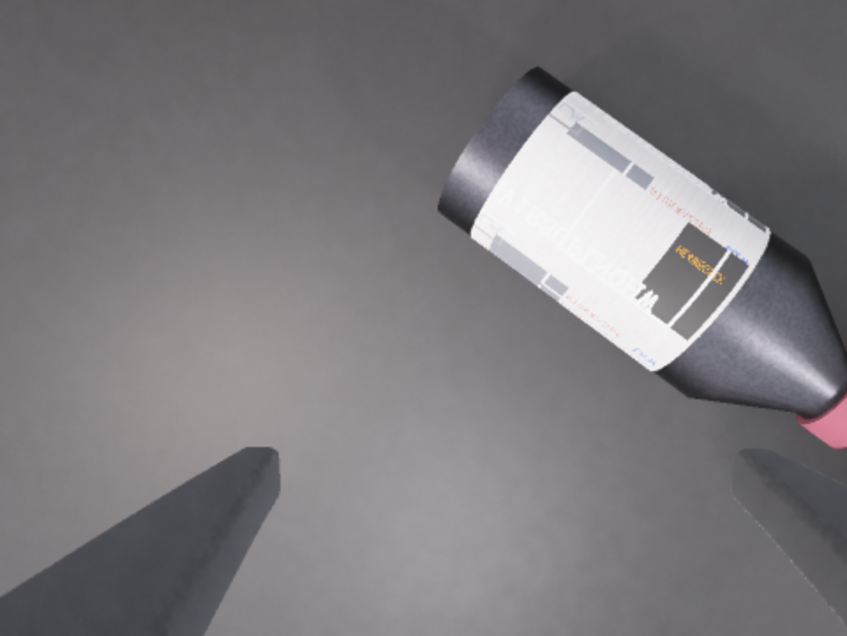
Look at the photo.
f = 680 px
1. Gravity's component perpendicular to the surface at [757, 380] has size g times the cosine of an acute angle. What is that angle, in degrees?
37
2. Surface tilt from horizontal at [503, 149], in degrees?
3
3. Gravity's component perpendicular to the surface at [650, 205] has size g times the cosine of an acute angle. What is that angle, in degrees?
27
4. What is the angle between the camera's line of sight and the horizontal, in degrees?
73
